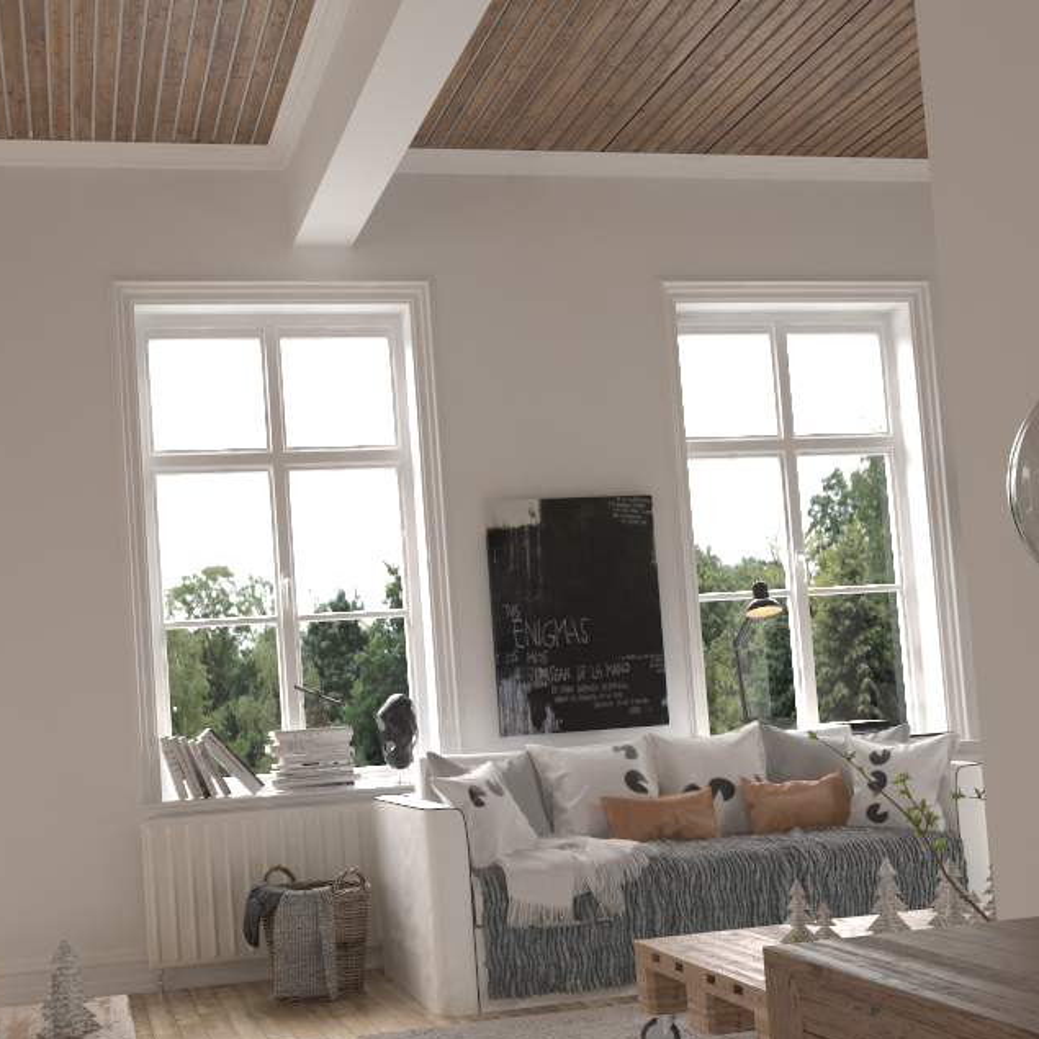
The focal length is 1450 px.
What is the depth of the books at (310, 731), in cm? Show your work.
Opposite edges: (268, 735), (352, 731)
Actual size: about 31.5 cm
Size in pixels = sqrt((352 - 268)^2 + (735 - 731)^2) = 84 px
Depth = focal length * actual size / size in pixels = 1450 * 31.5 / 84 = 543.8 cm
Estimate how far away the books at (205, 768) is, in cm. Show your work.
Opposite edges: (190, 738), (218, 796)
Actual size: about 23.6 cm
Size in pixels = sqrt((218 - 190)^2 + (796 - 738)^2) = 64 px
Depth = focal length * actual size / size in pixels = 1450 * 23.6 / 64 = 534.7 cm
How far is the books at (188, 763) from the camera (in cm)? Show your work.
Opposite edges: (180, 736), (201, 799)
Actual size: about 24.4 cm
Size in pixels = sqrt((201 - 180)^2 + (799 - 736)^2) = 66 px
Depth = focal length * actual size / size in pixels = 1450 * 24.4 / 66 = 536.1 cm
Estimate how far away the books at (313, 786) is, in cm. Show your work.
Opposite edges: (273, 785), (354, 786)
Actual size: about 30.7 cm
Size in pixels = sqrt((354 - 273)^2 + (786 - 785)^2) = 81 px
Depth = focal length * actual size / size in pixels = 1450 * 30.7 / 81 = 549.6 cm
